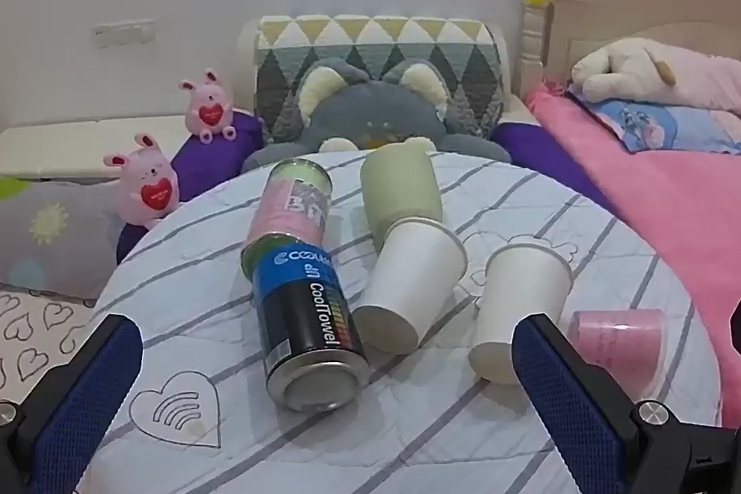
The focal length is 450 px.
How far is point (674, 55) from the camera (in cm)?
102.6
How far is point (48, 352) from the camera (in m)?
0.782
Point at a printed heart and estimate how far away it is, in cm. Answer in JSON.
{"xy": [181, 414], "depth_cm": 25.9}
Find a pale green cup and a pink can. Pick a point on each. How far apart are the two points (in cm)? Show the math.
Pale green cup: pixel (400, 187), depth ≈ 40.5 cm
Pink can: pixel (295, 200), depth ≈ 37.9 cm
Difference across the image ≈ 9.4 cm
Depth difference = 40.5 − 37.9 = 2.6 cm
Straight-line distance = √(difference across the image² + depth difference²) = √(9.4² + 2.6²) = 9.8 cm
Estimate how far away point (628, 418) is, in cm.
6.2
